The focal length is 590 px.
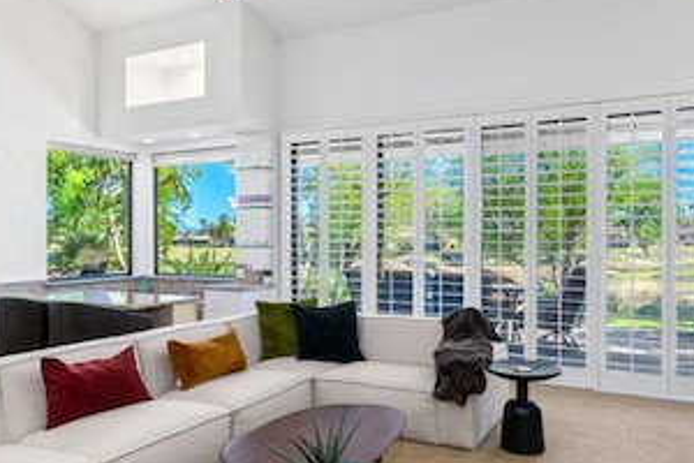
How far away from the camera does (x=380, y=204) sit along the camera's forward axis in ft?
19.0

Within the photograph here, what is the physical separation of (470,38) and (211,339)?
3.63m

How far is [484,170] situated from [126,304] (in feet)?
10.5

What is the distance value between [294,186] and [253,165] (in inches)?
20.3

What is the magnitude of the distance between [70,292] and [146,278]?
132 centimetres

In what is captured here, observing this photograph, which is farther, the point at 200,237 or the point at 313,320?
the point at 200,237

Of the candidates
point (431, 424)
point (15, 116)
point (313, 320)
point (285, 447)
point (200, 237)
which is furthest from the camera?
point (200, 237)

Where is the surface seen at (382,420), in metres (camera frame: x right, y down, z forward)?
(0.18, 0.96, 3.01)

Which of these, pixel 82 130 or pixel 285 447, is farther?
pixel 82 130

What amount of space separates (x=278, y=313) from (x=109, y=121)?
363 centimetres

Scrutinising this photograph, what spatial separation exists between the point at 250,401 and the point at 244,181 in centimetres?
350

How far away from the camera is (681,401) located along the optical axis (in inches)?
177

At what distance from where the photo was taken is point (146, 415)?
2956 mm

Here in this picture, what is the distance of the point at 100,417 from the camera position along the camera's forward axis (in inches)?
114

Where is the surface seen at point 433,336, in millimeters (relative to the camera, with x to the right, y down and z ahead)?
(590, 724, 4070)

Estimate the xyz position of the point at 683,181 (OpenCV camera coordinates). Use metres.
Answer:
(2.54, -0.37, 4.52)

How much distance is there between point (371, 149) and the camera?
5826 mm

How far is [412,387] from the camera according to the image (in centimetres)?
362

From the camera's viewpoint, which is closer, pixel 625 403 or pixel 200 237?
pixel 625 403

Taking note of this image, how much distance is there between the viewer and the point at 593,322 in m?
4.81

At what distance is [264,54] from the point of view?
624 cm

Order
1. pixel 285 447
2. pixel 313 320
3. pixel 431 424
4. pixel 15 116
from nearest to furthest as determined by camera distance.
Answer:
pixel 285 447 → pixel 431 424 → pixel 313 320 → pixel 15 116

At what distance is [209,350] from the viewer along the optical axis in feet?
12.0
